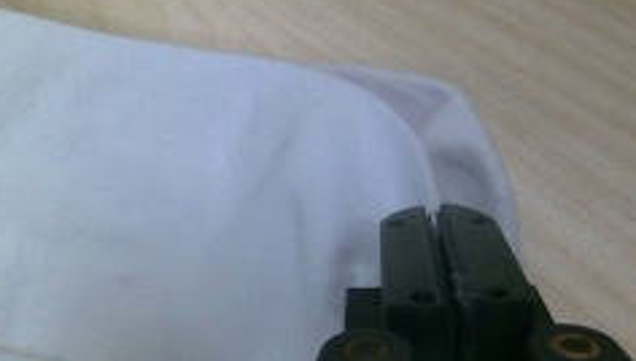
Estimate how far from the lens pixel x=141, y=33 is. Give it in mm.
167mm
What's the depth to pixel x=141, y=346? Give it in mm.
144mm
Estimate the true distance between pixel x=195, y=219 and pixel x=578, y=268. Give it in mm.
95mm
Check: pixel x=195, y=219 nearer than 200mm to camera? True or false?
True
camera to pixel x=564, y=149 distance pls
Give it in mm.
145mm
Quick one: depth of pixel x=36, y=297? Give it in mm.
157mm
does the camera sit more than 65mm from pixel x=578, y=268
True or false?
True
